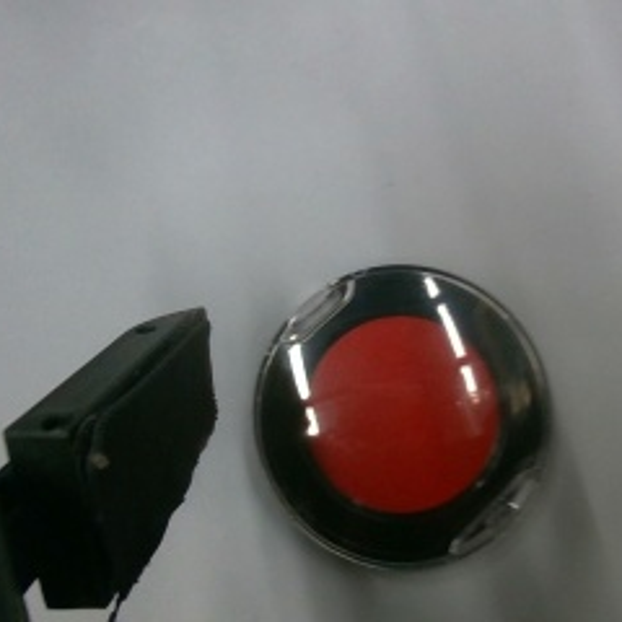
- the red disc_width: 3.8 cm
- the red disc depth value: 11.8 cm
